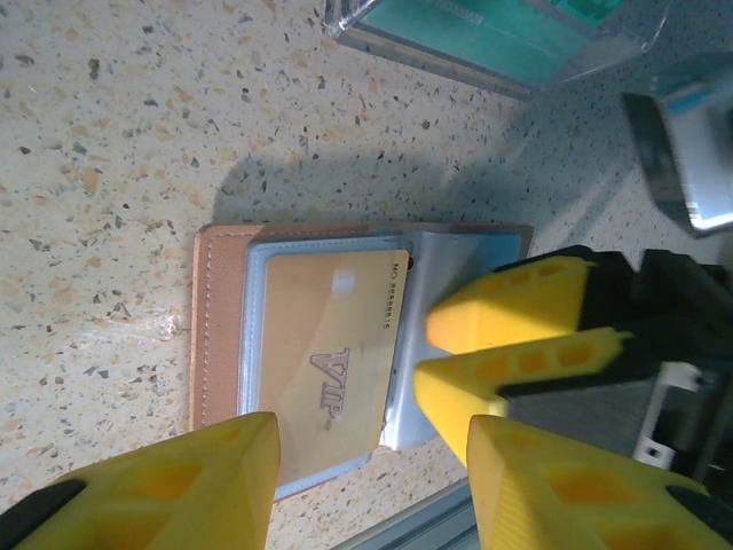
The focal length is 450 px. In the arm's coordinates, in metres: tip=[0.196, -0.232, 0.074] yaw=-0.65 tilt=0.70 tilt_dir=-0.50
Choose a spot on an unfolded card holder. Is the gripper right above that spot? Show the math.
Unfolded card holder: pixel (219, 332)
Where the gripper would land: (255, 337)
Offset right in the picture: about -0.009 m
Offset up in the picture: about 0.002 m
Picture right, in the arm's axes = (cos(yaw), sin(yaw)) = (cos(-0.65), sin(-0.65)) = (0.796, -0.605)
Picture up, in the arm's axes = (-sin(yaw), cos(yaw)) = (0.605, 0.796)
Move = offset right * picture right + offset up * picture up = -0.009 * (0.796, -0.605) + 0.002 * (0.605, 0.796) = (-0.006, 0.007) m
Target = tip + move = (0.196, -0.232) + (-0.006, 0.007) = (0.190, -0.225) m
Length of the move = sqrt((-0.006)^2 + 0.007^2) = 0.009 m
Lined up (within 0.02 m)? 0.009 < 0.02, so yes
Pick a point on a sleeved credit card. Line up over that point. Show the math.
Sleeved credit card: pixel (326, 361)
Where the gripper would land: (255, 337)
Offset right in the picture: about 0.023 m
Offset up in the picture: about -0.017 m
Picture right, in the arm's axes = (cos(yaw), sin(yaw)) = (cos(-0.65), sin(-0.65)) = (0.796, -0.605)
Picture up, in the arm's axes = (-sin(yaw), cos(yaw)) = (0.605, 0.796)
Move = offset right * picture right + offset up * picture up = 0.023 * (0.796, -0.605) + (-0.017) * (0.605, 0.796) = (0.008, -0.027) m
Target = tip + move = (0.196, -0.232) + (0.008, -0.027) = (0.204, -0.259) m
Length of the move = sqrt(0.008^2 + (-0.027)^2) = 0.028 m
Lined up before the move (within 0.02 m)? 0.028 >= 0.02, so no
